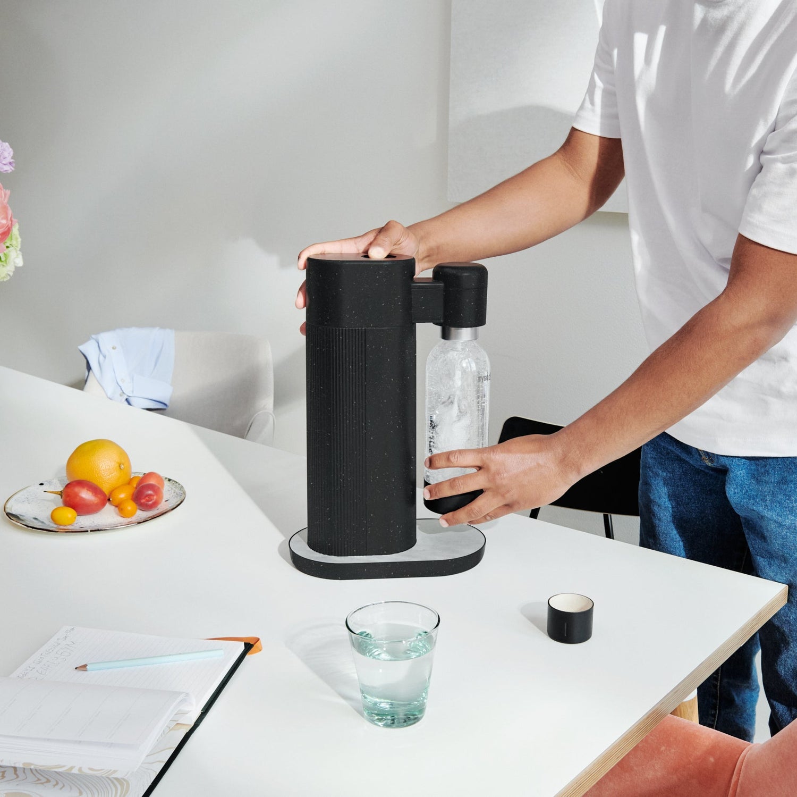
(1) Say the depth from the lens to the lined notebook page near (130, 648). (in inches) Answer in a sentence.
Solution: Relative to the camera, the lined notebook page near (130, 648) sits at a depth of 60.1 in.
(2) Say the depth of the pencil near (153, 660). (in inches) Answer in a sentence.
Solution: Relative to the camera, the pencil near (153, 660) sits at a depth of 58.6 in.
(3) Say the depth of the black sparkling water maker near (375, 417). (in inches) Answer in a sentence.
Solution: Relative to the camera, the black sparkling water maker near (375, 417) sits at a depth of 66.3 in.
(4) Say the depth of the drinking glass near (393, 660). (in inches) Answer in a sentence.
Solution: Relative to the camera, the drinking glass near (393, 660) sits at a depth of 54.9 in.
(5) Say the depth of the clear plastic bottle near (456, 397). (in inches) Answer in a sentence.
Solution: Relative to the camera, the clear plastic bottle near (456, 397) sits at a depth of 68.4 in.
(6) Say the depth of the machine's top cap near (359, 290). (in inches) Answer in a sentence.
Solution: Relative to the camera, the machine's top cap near (359, 290) sits at a depth of 65.1 in.
